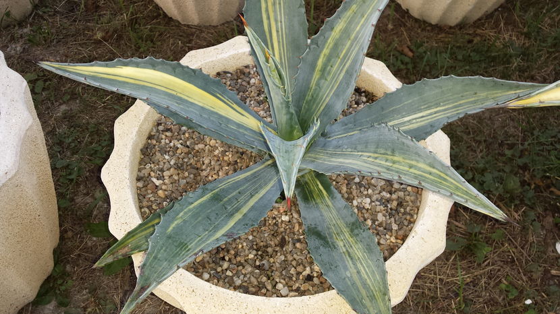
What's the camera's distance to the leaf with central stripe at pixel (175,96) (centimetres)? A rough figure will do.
99 cm

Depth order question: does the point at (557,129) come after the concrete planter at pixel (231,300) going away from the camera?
yes

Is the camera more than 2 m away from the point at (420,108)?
no

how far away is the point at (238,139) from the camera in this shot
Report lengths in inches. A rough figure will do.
40 in

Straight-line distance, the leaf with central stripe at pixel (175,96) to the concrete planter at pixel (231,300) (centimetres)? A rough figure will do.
28 cm

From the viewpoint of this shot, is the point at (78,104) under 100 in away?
yes

